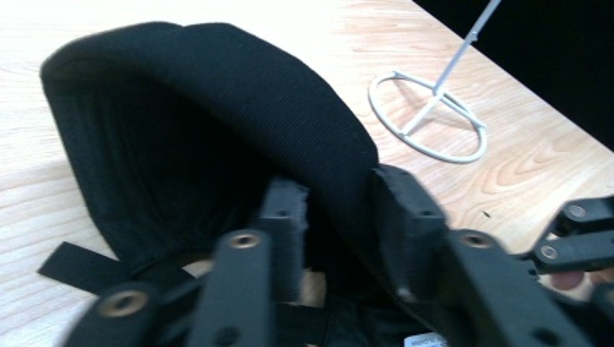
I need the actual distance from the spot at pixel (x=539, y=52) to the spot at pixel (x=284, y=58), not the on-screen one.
Estimated: 707 mm.
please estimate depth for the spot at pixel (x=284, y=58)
Estimated at 102 mm.
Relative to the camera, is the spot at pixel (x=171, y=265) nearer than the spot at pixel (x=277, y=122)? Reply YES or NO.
NO
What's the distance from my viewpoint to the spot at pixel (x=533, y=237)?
It's 257 mm away.
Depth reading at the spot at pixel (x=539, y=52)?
Estimated at 602 mm.
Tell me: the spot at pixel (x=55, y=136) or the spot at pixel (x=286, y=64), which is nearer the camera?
The nearer one is the spot at pixel (x=286, y=64).
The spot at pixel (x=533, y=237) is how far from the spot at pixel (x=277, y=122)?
Best guess: 266 mm.
